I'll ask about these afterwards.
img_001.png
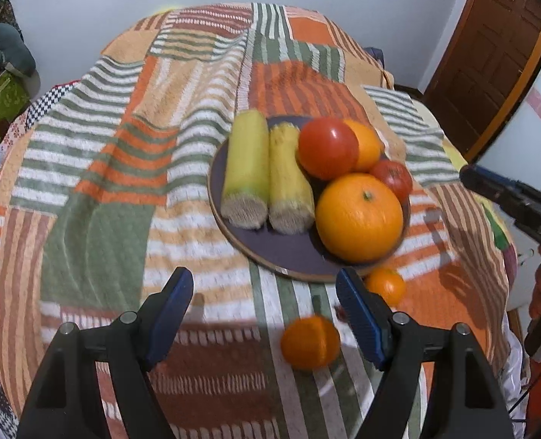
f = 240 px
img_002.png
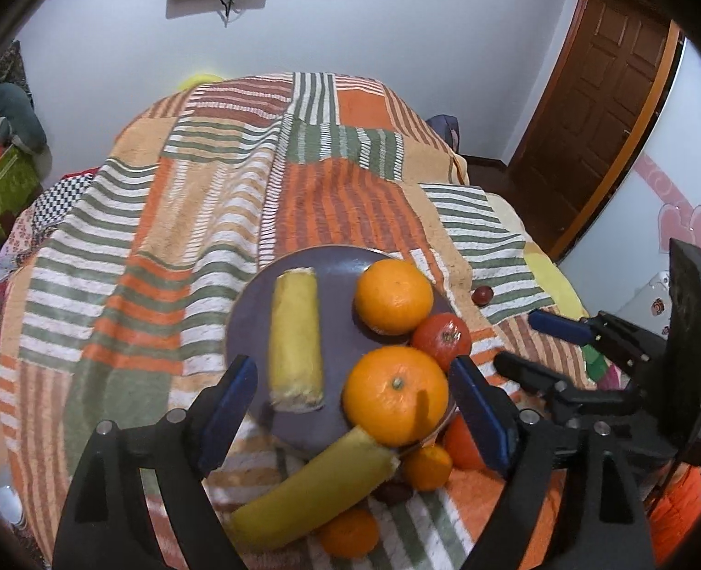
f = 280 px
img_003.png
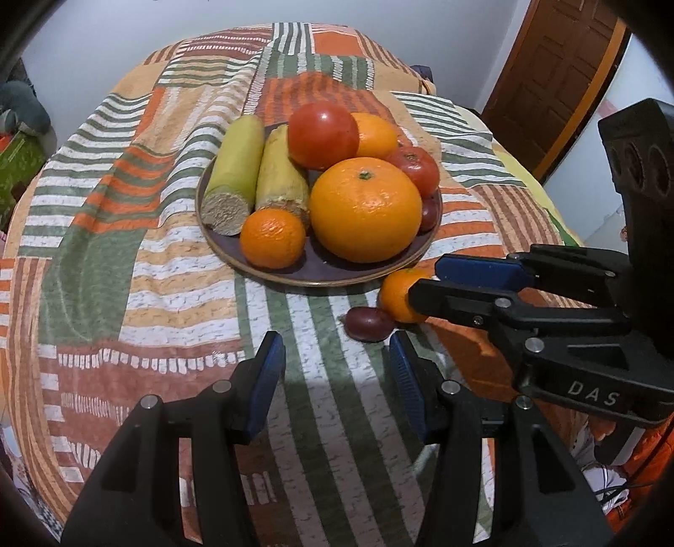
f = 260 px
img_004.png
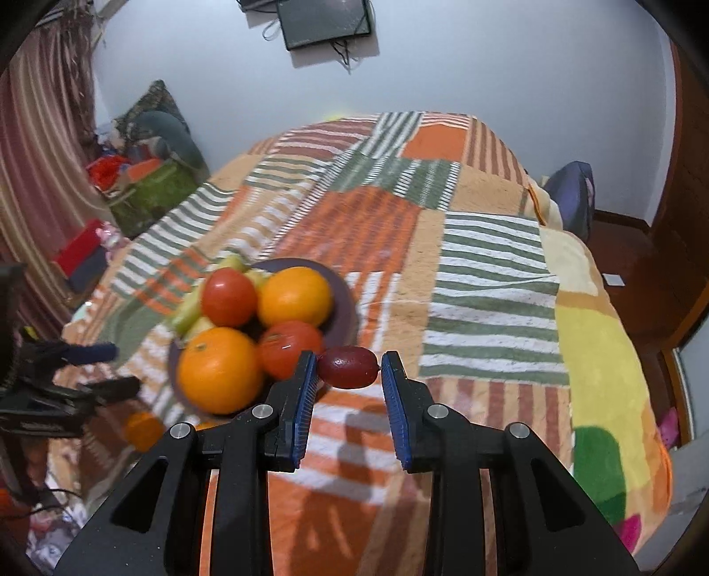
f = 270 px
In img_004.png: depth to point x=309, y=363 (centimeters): 11.0
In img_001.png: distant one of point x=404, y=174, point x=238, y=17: point x=238, y=17
